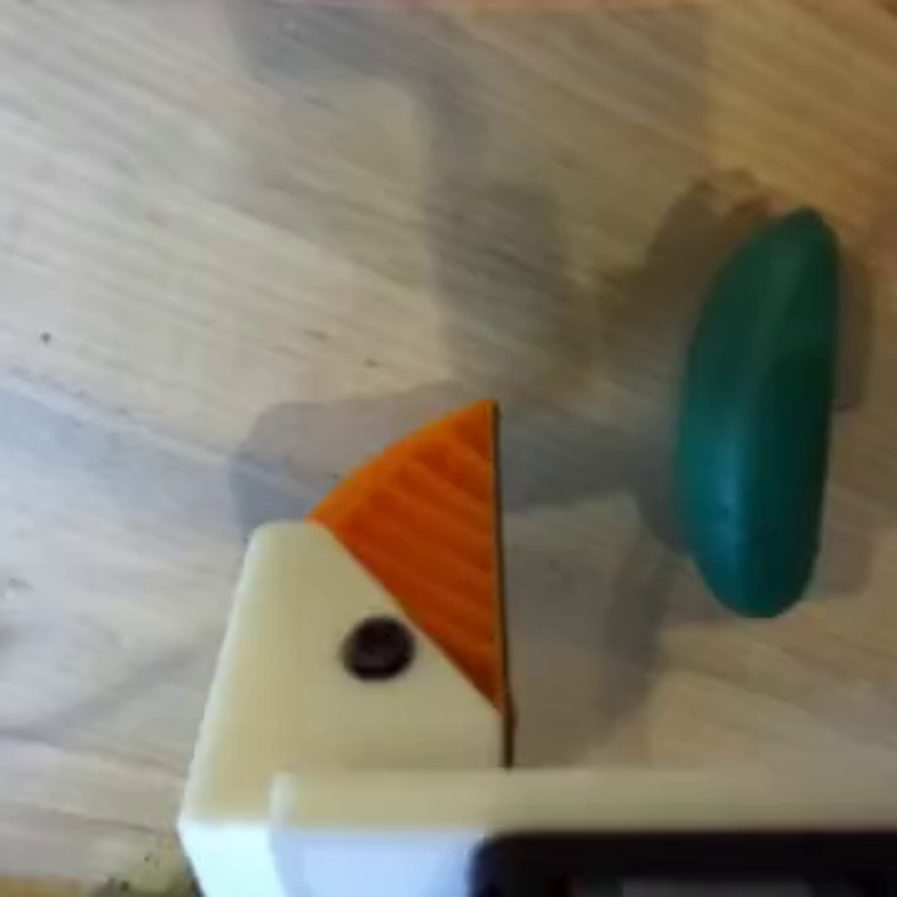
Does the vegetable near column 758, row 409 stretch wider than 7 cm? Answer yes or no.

No.

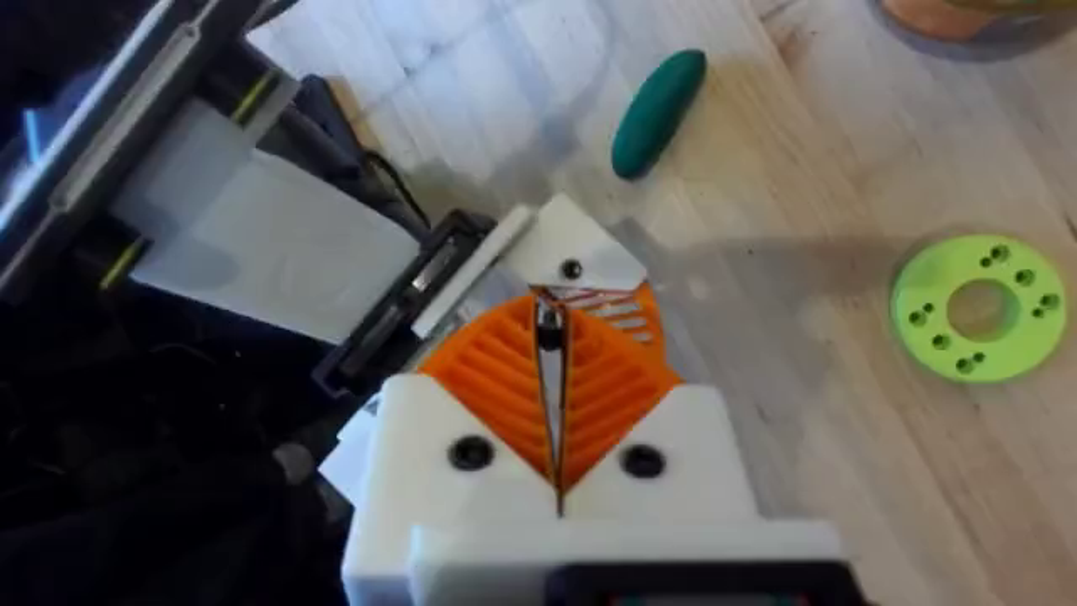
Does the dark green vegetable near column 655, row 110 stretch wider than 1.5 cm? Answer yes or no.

Yes.

